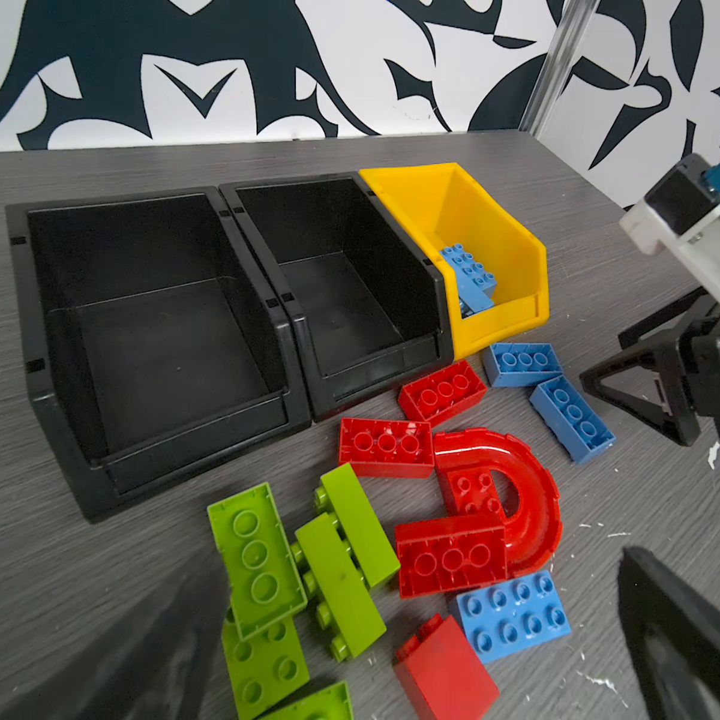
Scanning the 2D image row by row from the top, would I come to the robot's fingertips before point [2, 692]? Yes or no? Yes.
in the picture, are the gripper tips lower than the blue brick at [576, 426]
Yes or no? Yes.
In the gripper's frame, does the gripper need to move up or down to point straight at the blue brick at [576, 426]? Down.
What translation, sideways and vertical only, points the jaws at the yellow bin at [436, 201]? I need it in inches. 1.1in right and 0.8in up.
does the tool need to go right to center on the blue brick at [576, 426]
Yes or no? Yes
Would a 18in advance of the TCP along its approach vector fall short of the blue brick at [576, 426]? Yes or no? No
